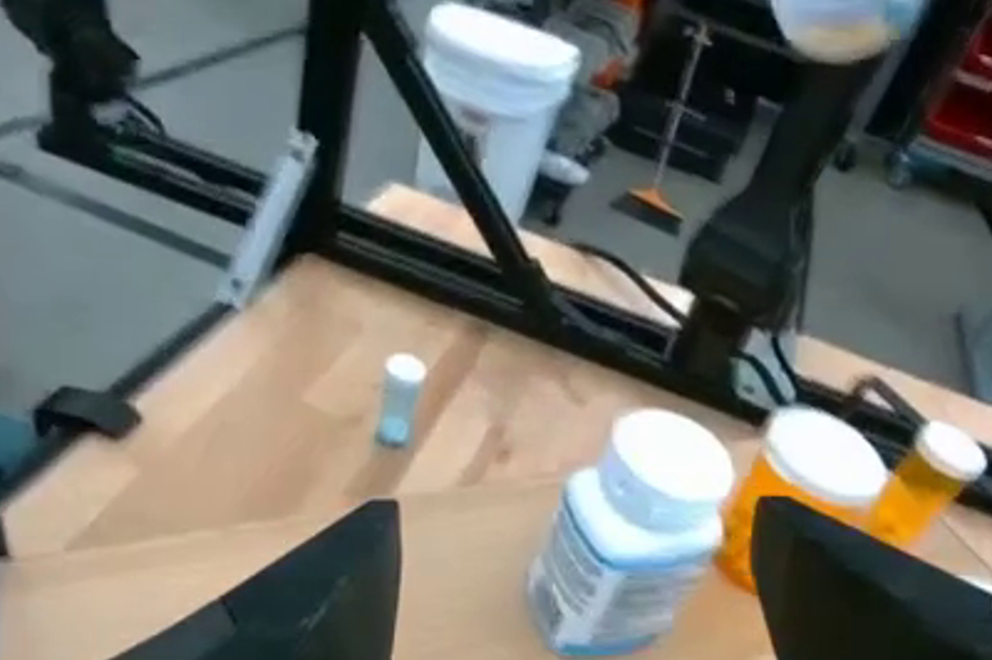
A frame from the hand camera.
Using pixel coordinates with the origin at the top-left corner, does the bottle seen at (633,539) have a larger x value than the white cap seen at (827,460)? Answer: no
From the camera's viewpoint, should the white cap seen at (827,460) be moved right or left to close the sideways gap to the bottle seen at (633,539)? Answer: left
